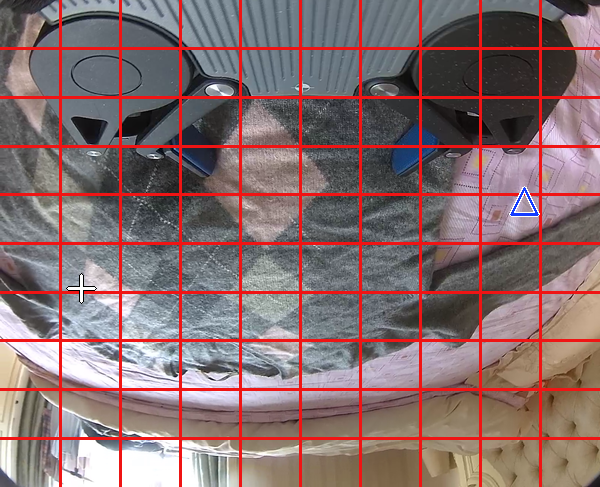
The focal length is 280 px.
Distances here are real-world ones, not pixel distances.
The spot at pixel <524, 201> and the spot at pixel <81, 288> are 38.2 centimetres apart.
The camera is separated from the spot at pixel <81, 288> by 19.3 centimetres.
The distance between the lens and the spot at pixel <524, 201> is 16.2 centimetres.
